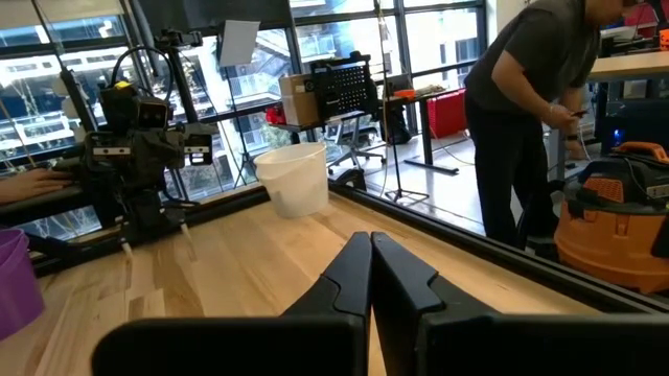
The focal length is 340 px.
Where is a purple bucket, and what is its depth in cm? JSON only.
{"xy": [22, 302], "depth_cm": 45.7}
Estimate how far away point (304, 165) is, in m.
0.614
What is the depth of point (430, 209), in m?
2.610
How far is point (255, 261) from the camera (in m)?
0.520
